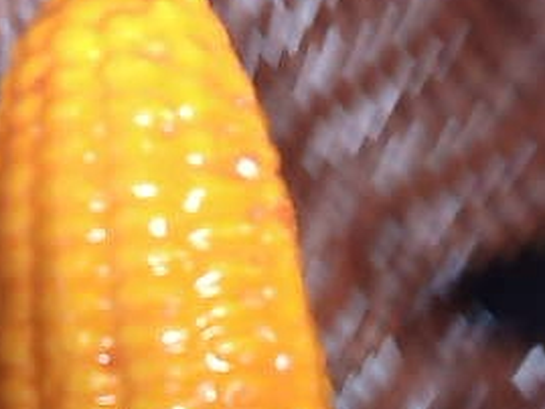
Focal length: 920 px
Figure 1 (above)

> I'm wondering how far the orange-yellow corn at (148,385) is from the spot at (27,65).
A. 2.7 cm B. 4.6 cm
B. 4.6 cm
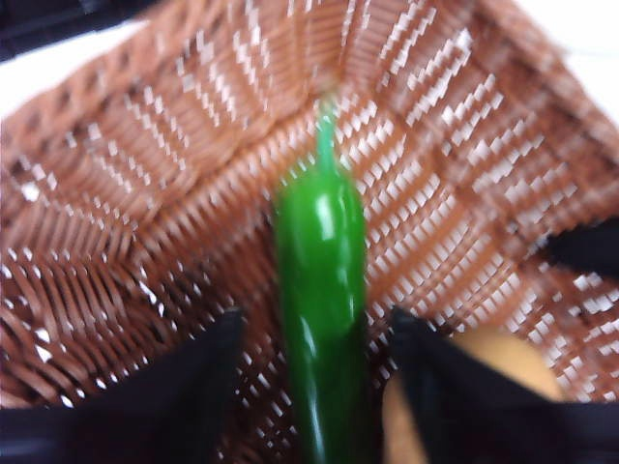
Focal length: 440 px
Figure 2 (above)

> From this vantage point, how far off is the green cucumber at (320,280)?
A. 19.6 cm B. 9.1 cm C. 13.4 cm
A. 19.6 cm
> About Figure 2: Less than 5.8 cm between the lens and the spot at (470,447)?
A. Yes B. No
B. No
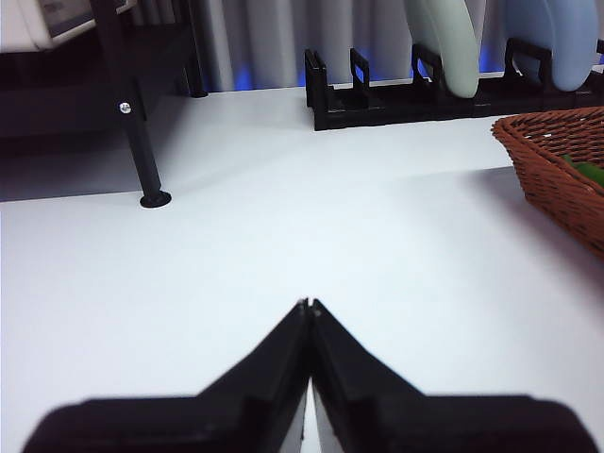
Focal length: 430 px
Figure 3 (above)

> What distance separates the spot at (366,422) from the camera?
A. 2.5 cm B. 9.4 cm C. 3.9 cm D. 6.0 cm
D. 6.0 cm
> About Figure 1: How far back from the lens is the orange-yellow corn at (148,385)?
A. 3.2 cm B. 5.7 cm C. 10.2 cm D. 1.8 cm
C. 10.2 cm
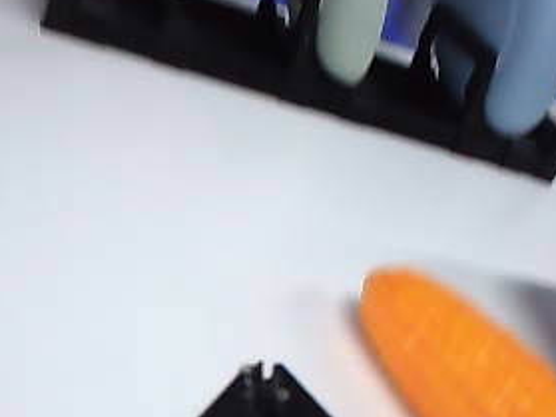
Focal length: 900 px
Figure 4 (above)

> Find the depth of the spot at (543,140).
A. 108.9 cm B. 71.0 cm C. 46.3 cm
B. 71.0 cm
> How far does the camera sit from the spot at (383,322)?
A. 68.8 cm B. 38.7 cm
B. 38.7 cm
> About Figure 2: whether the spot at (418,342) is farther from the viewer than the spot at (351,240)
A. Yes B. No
B. No
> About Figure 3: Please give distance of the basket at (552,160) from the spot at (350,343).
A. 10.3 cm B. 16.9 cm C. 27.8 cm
C. 27.8 cm
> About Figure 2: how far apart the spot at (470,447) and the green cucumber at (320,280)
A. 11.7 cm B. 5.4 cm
A. 11.7 cm
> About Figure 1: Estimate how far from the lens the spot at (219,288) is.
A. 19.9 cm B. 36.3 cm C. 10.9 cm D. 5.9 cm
C. 10.9 cm
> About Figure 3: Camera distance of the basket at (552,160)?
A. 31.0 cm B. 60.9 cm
A. 31.0 cm
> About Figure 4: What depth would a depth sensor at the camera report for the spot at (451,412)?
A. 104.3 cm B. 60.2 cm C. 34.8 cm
C. 34.8 cm
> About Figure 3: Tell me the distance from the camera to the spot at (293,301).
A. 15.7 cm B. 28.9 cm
B. 28.9 cm
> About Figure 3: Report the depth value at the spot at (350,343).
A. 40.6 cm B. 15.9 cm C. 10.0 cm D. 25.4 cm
C. 10.0 cm
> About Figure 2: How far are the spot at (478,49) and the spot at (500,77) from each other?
1.5 cm
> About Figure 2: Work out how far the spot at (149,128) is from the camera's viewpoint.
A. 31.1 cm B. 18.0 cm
B. 18.0 cm
